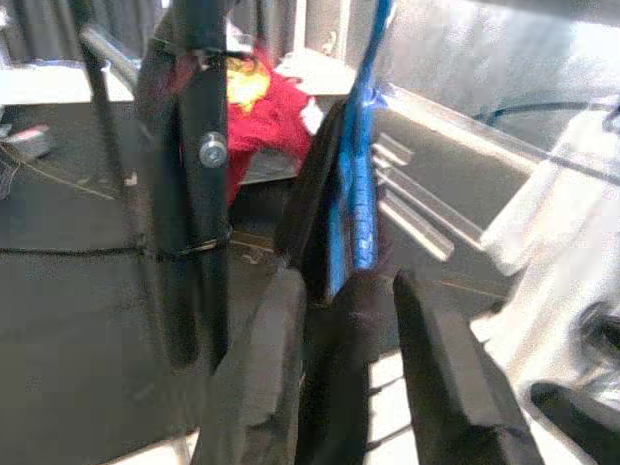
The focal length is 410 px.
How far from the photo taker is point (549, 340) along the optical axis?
0.745 metres

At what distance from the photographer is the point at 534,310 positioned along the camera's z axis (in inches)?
30.40

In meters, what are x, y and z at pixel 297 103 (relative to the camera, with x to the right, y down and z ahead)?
(-0.042, -0.417, 1.306)

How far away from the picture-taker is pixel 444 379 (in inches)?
2.75

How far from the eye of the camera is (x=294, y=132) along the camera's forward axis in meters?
1.255

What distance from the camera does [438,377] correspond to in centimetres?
7.2

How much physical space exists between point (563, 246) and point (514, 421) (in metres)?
0.798

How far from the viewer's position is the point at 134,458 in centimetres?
80.7

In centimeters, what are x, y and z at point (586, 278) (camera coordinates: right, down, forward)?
(47.6, 7.9, 69.0)

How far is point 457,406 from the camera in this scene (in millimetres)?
66

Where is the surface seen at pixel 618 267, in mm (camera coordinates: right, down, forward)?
(503, 57, 653)

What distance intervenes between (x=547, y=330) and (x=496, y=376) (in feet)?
2.647

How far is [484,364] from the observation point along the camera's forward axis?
2.79 inches

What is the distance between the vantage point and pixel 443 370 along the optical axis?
0.071m
